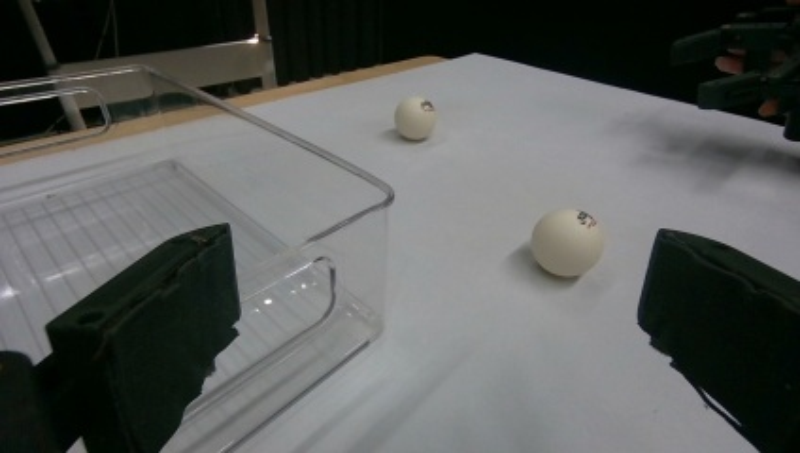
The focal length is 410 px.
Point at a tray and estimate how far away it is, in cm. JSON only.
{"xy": [165, 165], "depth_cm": 33.5}
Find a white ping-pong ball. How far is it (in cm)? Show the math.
Location: (568, 238)
Endpoints: (531, 243), (602, 243)
Size in the image = 602 − 531 = 71 px
Real size ≈ 3.8 cm
Distance from the camera = focal length × real size ÷ size in the image = 410 × 3.8 ÷ 71 = 21.9 cm
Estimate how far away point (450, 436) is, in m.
0.165
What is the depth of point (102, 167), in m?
0.331
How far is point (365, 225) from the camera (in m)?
0.152
